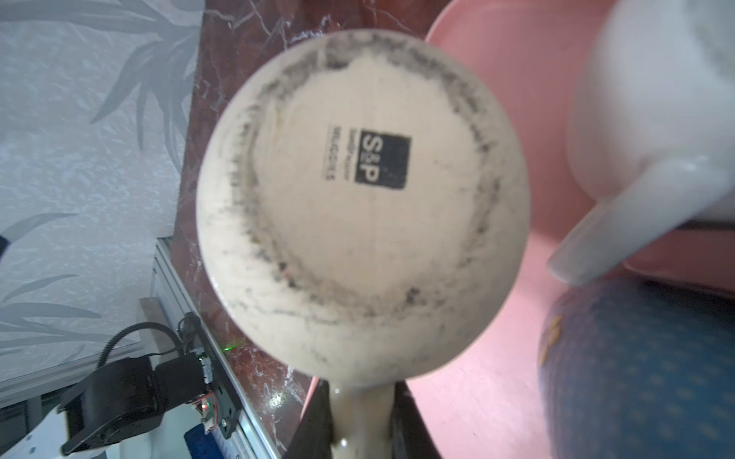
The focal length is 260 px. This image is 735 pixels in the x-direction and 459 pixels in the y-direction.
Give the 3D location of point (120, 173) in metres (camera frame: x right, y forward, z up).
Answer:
(-0.447, 0.488, 0.103)

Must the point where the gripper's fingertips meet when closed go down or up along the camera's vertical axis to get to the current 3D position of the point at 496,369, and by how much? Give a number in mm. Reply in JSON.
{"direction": "down", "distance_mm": 29}

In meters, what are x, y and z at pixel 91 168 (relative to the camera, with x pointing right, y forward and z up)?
(-0.471, 0.457, 0.105)

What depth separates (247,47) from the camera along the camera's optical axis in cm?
32.8

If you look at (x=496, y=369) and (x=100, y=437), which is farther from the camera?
(x=100, y=437)

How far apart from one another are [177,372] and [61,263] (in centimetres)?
34.9

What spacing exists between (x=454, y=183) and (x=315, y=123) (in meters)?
0.034

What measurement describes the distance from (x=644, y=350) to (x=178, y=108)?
658 mm

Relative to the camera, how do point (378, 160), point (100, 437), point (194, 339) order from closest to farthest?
point (378, 160)
point (100, 437)
point (194, 339)

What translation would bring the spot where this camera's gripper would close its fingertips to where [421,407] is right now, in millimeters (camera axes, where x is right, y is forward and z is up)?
(48, 96, -71)

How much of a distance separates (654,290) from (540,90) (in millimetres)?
104

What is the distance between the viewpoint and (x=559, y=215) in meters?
0.137

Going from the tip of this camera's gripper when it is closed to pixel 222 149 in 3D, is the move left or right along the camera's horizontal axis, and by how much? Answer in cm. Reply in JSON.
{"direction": "left", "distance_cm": 3.0}

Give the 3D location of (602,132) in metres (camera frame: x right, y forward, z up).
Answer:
(0.067, 0.070, 0.025)

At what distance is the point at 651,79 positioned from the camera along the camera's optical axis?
5.3 cm

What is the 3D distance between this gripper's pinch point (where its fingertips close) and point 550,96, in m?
0.163

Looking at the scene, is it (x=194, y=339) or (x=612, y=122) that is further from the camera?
(x=194, y=339)

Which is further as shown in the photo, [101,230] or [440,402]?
[101,230]

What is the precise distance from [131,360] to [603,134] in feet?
1.608

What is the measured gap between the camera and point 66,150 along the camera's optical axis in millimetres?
427

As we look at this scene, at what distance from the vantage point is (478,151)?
0.197ft

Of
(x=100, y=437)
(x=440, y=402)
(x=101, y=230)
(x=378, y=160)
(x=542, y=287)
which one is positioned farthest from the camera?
(x=101, y=230)

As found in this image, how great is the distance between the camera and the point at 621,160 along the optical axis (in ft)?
0.218

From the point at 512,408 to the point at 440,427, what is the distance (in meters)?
0.053

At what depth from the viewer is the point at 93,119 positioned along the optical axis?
43.1 cm

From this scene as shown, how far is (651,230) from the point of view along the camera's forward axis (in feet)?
0.225

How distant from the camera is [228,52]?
0.358m
